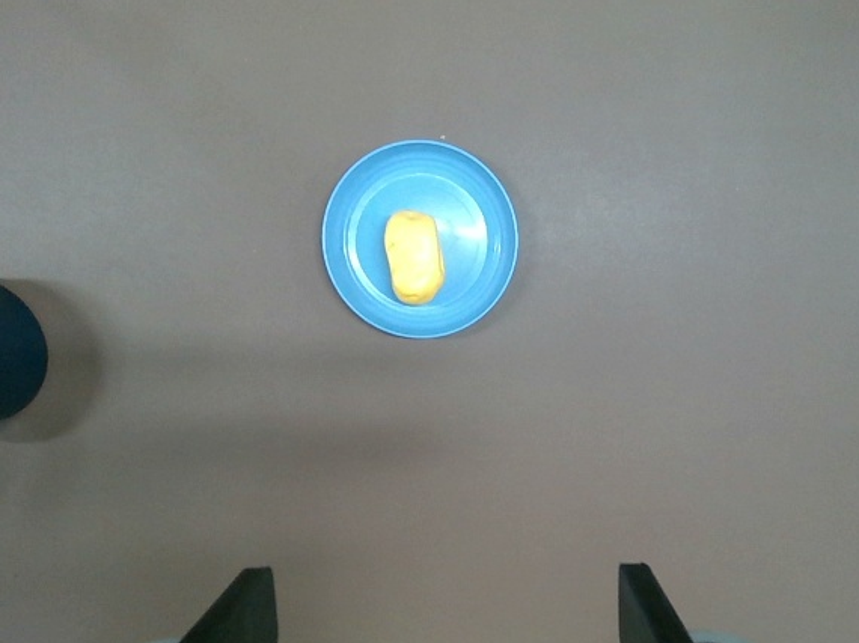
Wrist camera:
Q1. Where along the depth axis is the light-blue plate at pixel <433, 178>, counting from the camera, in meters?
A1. Approx. 0.594 meters

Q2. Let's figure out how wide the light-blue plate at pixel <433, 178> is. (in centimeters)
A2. Approx. 19.4 centimeters

